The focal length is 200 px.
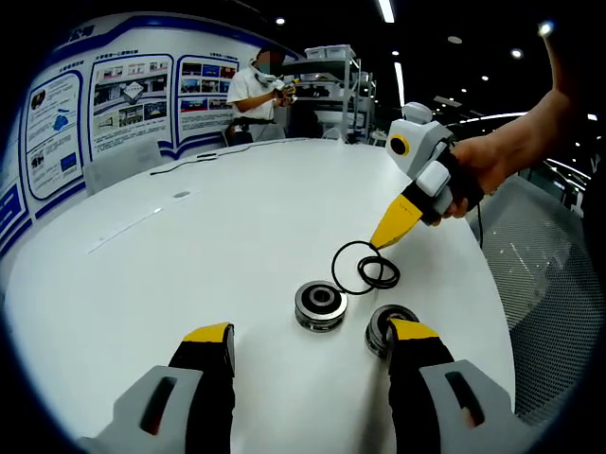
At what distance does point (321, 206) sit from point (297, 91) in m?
2.497

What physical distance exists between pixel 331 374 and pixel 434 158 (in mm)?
203

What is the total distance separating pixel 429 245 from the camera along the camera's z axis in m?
0.251

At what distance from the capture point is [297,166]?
604 mm

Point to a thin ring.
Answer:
(333, 274)

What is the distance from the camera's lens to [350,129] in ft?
8.645

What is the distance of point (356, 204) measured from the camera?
0.361m

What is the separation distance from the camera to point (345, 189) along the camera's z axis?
43.1cm

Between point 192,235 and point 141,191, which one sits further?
point 141,191

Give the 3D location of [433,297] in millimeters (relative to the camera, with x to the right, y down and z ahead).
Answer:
(129, 67, 169)

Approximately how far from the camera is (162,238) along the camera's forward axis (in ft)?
0.784

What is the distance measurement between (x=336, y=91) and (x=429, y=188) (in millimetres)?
2546

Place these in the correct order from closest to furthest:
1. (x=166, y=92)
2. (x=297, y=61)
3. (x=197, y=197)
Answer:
(x=197, y=197) < (x=166, y=92) < (x=297, y=61)

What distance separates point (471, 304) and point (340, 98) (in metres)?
2.401

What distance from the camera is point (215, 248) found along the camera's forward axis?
229mm

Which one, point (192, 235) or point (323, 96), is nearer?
point (192, 235)

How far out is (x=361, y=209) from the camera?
0.342 m

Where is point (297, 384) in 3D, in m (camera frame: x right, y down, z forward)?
(-0.006, 0.101, 0.105)
